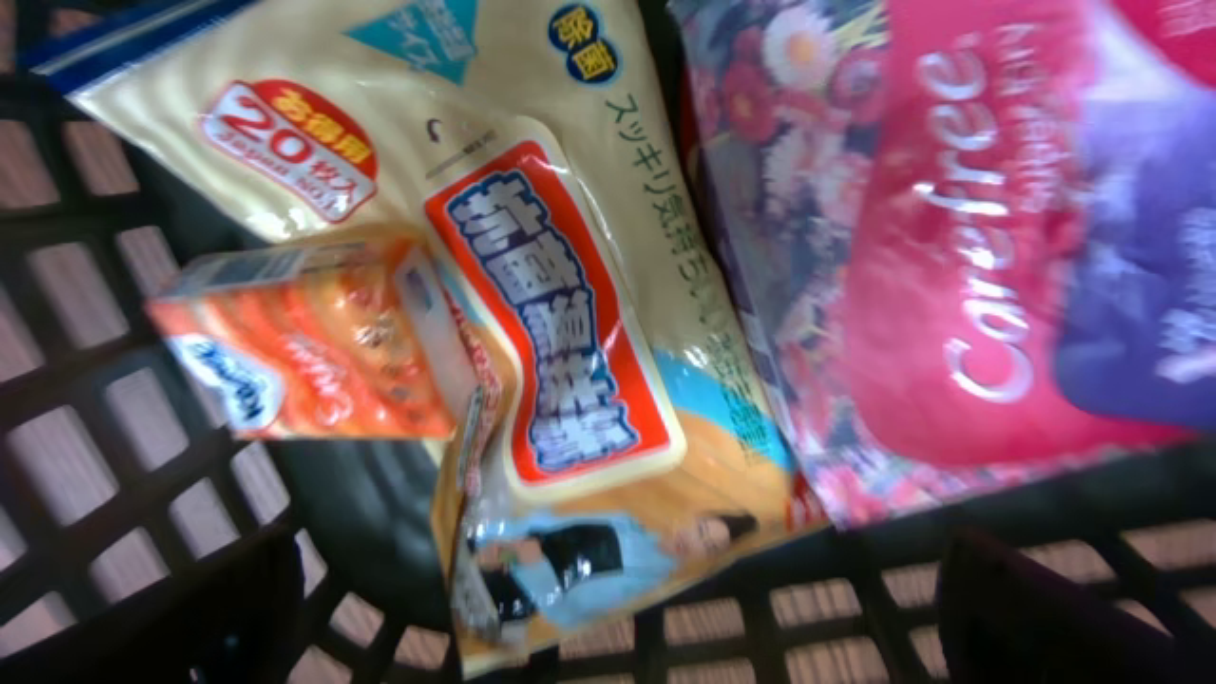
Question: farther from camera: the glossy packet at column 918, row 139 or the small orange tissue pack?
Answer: The small orange tissue pack

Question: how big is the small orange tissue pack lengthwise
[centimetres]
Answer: 8.0 cm

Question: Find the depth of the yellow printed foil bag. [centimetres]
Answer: 13.7 cm

